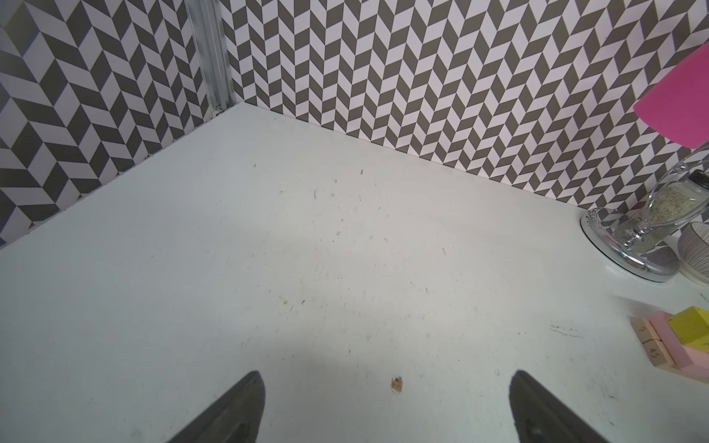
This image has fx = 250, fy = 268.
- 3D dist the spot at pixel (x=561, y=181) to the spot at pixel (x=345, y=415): 22in
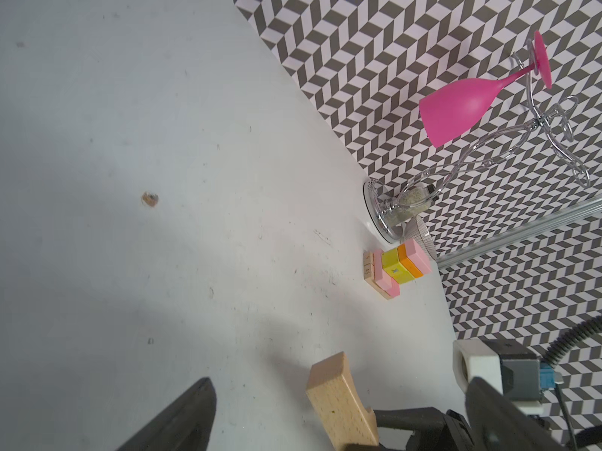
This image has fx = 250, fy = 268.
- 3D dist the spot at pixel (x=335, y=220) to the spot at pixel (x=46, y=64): 13in
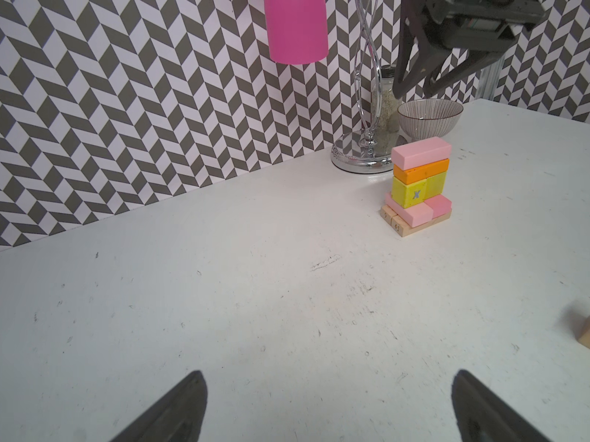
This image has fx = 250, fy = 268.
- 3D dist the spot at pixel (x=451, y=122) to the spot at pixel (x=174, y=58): 18in
